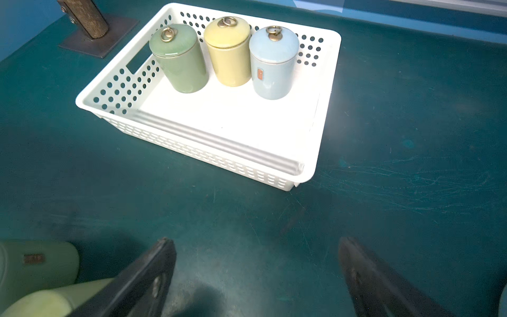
* **horizontal and vertical TCP correction for the blue canister at <273, 42>:** Right 1 in, up 4 in.
* **horizontal and vertical TCP correction for the green canister at <175, 46>:** Left 5 in, up 4 in.
* **horizontal and vertical TCP correction for the olive-yellow canister at <228, 31>:** Left 2 in, up 5 in.
* **the white perforated basket at <257, 136> from gripper fingertips:** 9 in.
